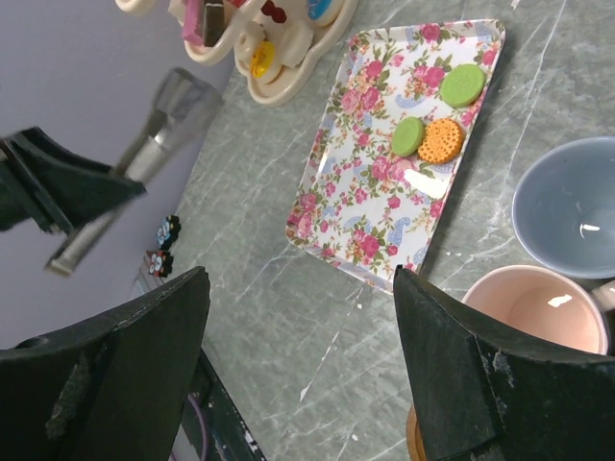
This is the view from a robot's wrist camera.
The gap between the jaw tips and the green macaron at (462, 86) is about 32.8 centimetres.
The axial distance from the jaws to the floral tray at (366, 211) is 22.4 centimetres.
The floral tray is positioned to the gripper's right.
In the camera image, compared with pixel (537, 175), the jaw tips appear lower.
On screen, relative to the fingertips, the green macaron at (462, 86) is higher.
